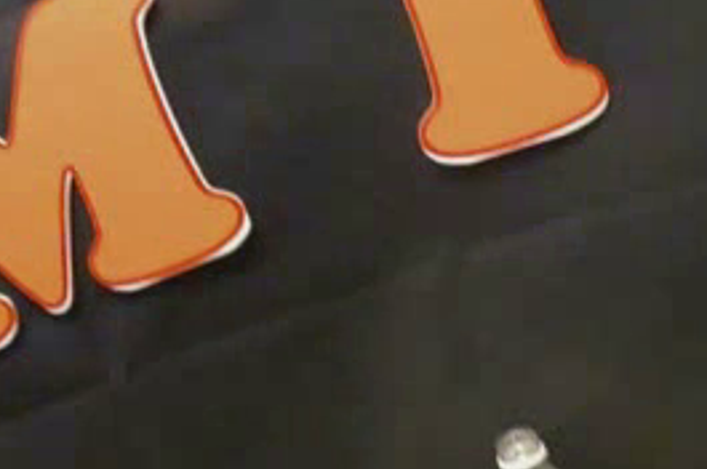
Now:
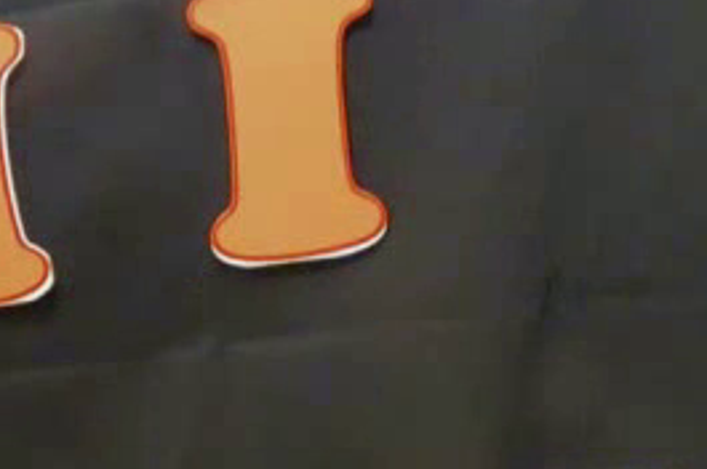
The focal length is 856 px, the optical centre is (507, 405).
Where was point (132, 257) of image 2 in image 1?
[333, 180]
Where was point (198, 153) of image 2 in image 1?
[382, 54]
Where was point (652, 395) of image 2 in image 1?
out of view
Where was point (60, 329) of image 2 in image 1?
[267, 276]
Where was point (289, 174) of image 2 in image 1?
[490, 56]
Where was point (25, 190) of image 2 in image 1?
[194, 133]
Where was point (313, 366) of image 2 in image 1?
[566, 262]
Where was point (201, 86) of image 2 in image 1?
out of view
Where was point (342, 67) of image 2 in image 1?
out of view
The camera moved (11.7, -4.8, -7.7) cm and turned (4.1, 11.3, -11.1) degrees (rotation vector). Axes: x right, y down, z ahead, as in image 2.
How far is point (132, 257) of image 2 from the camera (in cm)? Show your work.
Match in image 1: (333, 180)
Lens distortion: too large to triangulate
Depth ≈ 76.1 cm
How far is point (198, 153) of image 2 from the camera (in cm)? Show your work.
Match in image 1: (382, 54)
Lens distortion: too large to triangulate
Depth ≈ 74.5 cm
